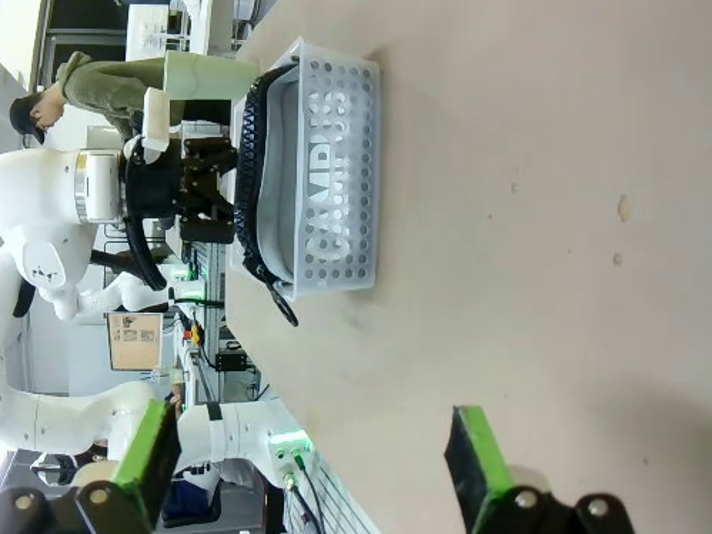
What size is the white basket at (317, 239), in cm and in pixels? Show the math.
True size ≈ 20.0 cm
Edge pixels: (314, 291), (324, 48)
Size in pixels = √((324 − 314)² + (291 − 48)²) = 243 px
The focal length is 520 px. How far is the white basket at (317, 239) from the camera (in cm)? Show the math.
Depth = focal length × true size / size in pixels = 520 × 20.0 / 243 = 42.8 cm
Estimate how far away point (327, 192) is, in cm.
42.8
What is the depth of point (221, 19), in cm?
150.1
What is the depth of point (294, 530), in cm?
104.3
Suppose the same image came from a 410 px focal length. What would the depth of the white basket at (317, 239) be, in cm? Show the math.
Depth = focal length × true size / size in pixels = 410 × 20.0 / 243 = 33.7 cm
